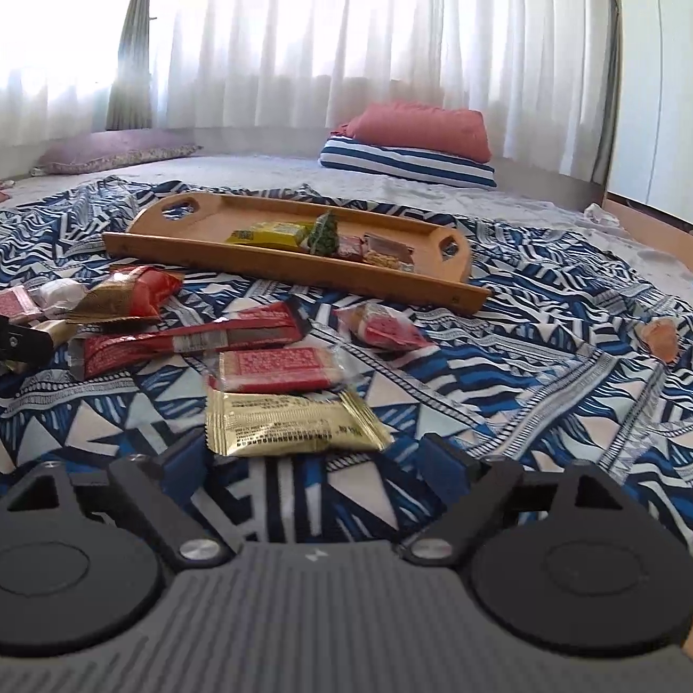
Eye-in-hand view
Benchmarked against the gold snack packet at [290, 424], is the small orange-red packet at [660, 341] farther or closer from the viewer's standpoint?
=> farther
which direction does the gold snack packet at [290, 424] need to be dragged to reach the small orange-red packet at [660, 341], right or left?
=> right
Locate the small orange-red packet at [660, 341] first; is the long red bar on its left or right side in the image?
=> left
